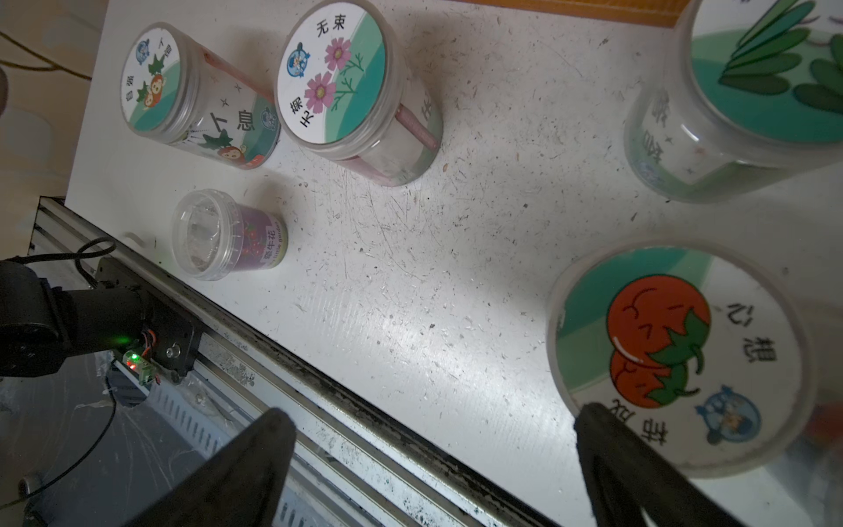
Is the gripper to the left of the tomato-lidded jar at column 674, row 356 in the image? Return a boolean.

True

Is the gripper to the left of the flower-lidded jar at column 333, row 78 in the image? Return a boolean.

False

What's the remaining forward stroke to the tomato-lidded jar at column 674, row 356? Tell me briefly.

Around 0.021 m forward.

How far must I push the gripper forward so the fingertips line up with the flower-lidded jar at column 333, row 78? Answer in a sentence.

That'd be 0.131 m.

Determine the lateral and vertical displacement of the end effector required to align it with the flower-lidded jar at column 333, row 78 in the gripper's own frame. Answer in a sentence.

Shift 0.056 m left and 0.098 m up.

